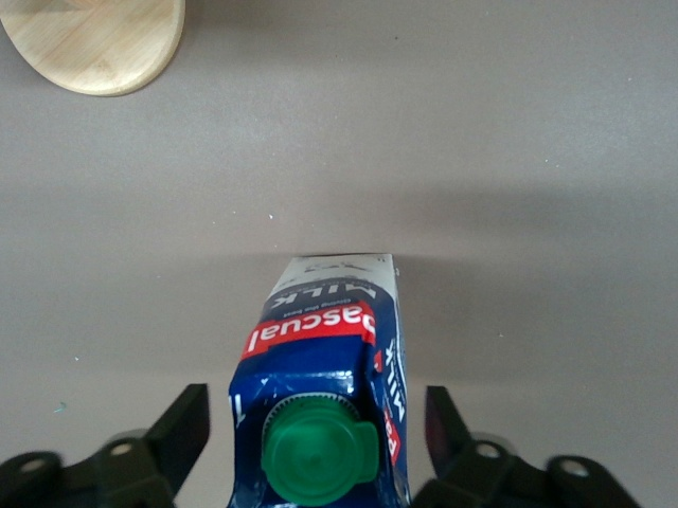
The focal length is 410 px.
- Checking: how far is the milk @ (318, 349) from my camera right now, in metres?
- Roughly 0.139 m
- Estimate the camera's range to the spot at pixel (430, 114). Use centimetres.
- Roughly 28.4 cm
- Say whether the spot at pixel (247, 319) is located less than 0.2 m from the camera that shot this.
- No
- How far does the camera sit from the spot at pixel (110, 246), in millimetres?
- Roughly 318 mm
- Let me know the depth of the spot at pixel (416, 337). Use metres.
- Roughly 0.322 m
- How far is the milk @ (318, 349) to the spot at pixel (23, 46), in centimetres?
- Roughly 30.6 cm
